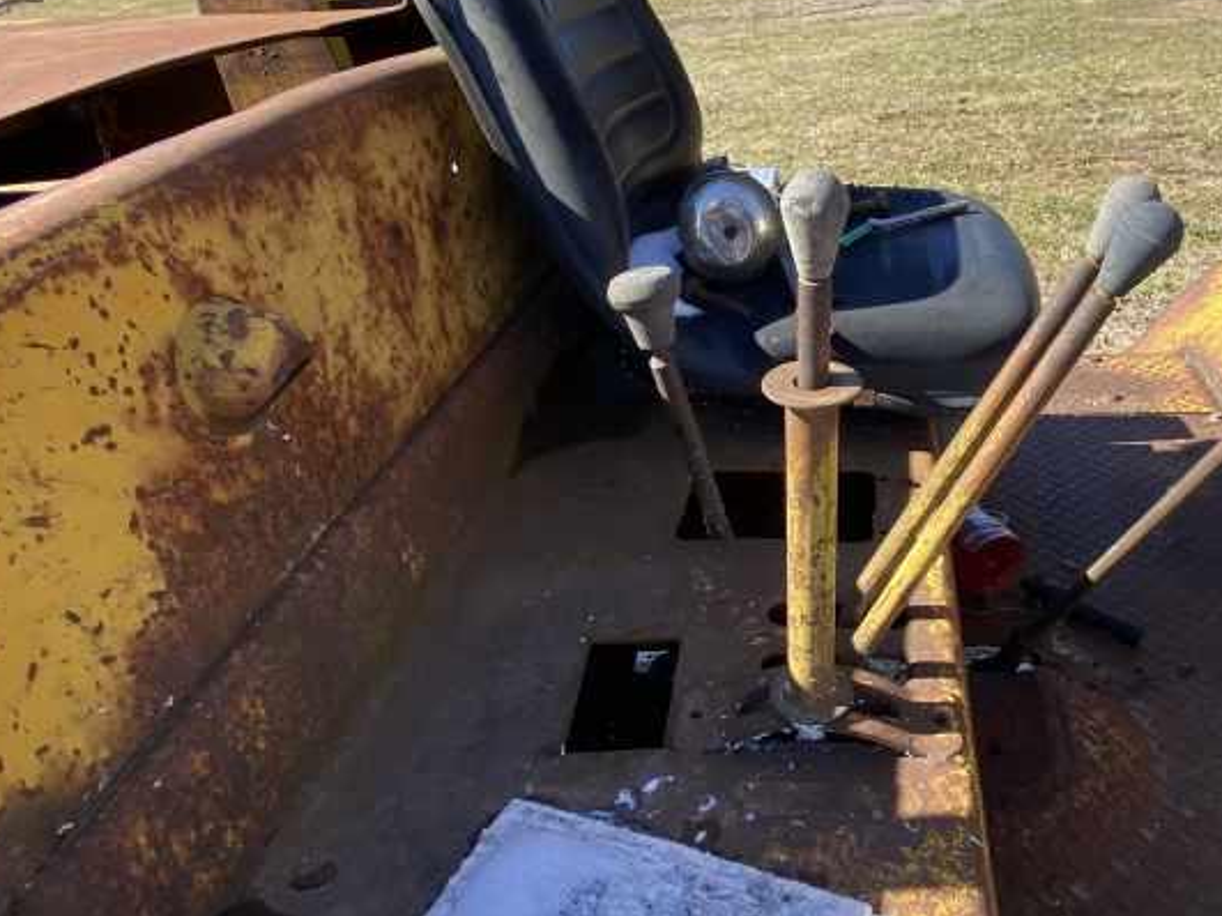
Input: Measure how far point column 102, row 733 and the tall shift lever at column 811, row 449 are from each other. Measure in centimeters.
Output: The tall shift lever at column 811, row 449 lies at a distance from point column 102, row 733 of about 54.7 cm.
Input: Estimate how far from the lens the tall shift lever at column 811, row 449 is. Measure in centimeters.
Output: From the lens, the tall shift lever at column 811, row 449 is about 102.1 cm away.
Input: From the camera, how far is point column 102, row 733 (centimeters)?
Output: In camera coordinates, point column 102, row 733 has a depth of 98.3 cm.
Input: How far is point column 311, row 838 from where the picture was taken (centimeters)?
Output: Point column 311, row 838 appears at a camera distance of 111.3 cm.
Input: What's the camera depth reading for point column 912, row 769 (centimeters)?
Output: The estimated depth of point column 912, row 769 from the camera is 113.4 cm.
Input: Straight-line distance, point column 136, row 898 to point column 912, row 769 (centimeters)?
Output: In the real scene, point column 136, row 898 and point column 912, row 769 are separated by 59.2 cm, point to point.
Input: How far off is point column 136, row 898 from whoever took this picture (centimeters)?
Output: The camera sees point column 136, row 898 at a depth of 98.7 cm.
